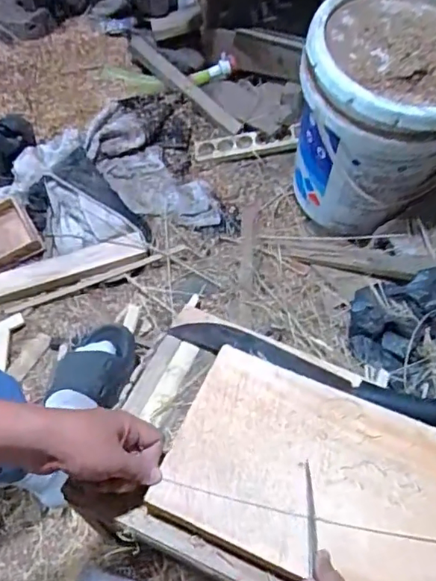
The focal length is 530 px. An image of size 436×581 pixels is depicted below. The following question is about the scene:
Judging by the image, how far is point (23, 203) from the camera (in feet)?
3.433

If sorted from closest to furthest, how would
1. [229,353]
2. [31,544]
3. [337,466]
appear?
[337,466] < [229,353] < [31,544]

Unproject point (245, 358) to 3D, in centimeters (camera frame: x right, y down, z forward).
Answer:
(3.1, 7.7, 58.5)

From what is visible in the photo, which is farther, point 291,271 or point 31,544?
point 291,271

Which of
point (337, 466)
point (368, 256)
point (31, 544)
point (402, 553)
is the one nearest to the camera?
point (402, 553)

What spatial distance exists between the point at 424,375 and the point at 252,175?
0.593 metres

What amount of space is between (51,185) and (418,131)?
65.8 cm

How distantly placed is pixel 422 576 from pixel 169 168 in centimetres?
92.8

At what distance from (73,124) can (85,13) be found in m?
0.522

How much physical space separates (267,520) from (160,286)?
0.570 m

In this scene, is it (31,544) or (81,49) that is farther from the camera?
(81,49)

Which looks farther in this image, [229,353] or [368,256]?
[368,256]

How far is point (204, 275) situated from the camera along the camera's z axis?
97.9cm

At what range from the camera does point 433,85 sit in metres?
0.829

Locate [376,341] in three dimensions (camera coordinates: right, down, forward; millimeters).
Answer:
(267, 86, 873)

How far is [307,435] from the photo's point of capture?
53.3cm

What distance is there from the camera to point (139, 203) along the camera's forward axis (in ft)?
3.461

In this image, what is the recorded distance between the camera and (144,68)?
133.3 cm

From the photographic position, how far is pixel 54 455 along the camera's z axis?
1.406 ft

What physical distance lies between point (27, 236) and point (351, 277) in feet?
2.025

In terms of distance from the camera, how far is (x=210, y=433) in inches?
21.10

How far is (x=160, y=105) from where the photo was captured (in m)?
1.195

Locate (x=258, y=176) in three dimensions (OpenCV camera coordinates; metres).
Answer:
(0.093, -0.253, 1.207)
